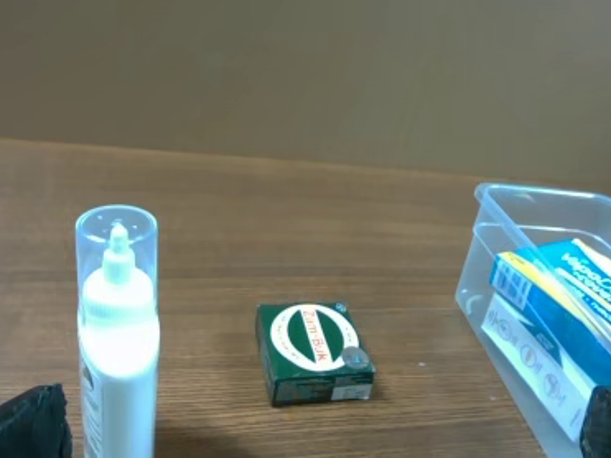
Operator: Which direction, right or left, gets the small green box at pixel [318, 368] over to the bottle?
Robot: left
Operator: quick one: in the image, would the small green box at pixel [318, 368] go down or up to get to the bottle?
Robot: up
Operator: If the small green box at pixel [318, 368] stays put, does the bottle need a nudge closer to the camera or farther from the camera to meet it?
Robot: farther
